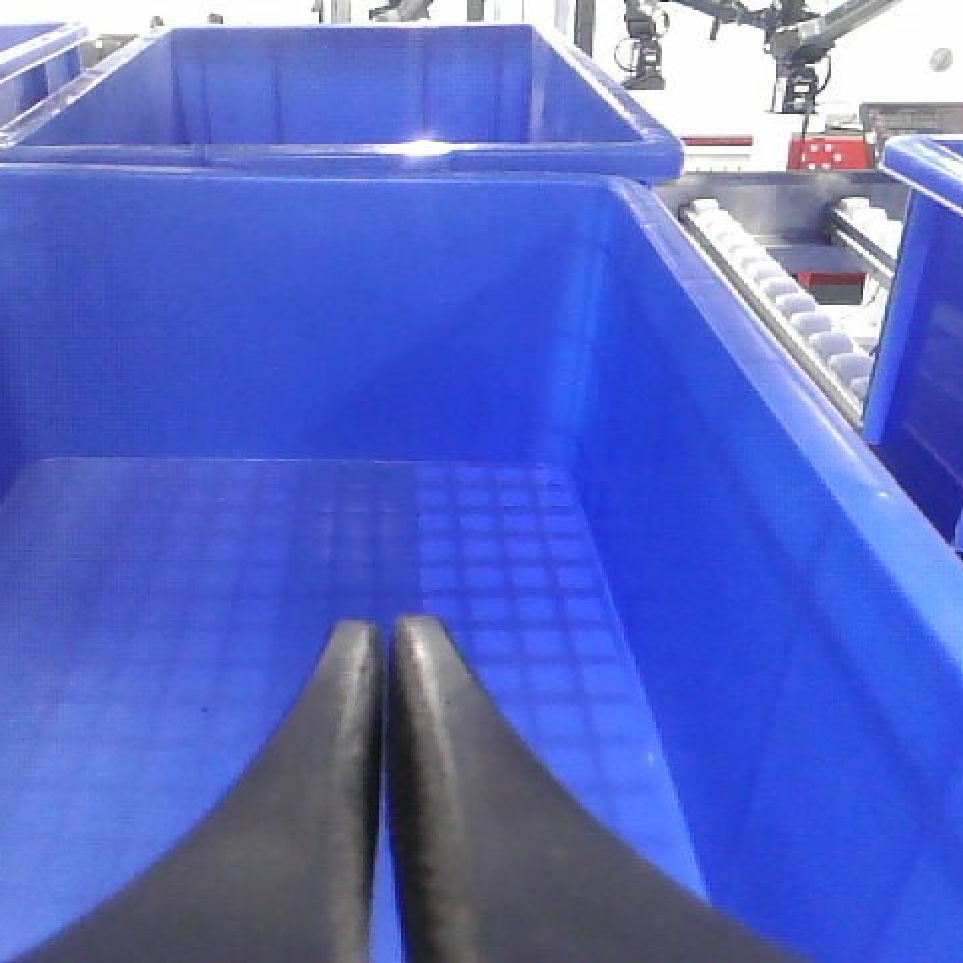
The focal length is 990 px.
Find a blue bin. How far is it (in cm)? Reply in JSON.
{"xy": [297, 99], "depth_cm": 90.9}
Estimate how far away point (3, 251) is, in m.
0.476
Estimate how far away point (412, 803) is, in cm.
8.7
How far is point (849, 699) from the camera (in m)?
0.227
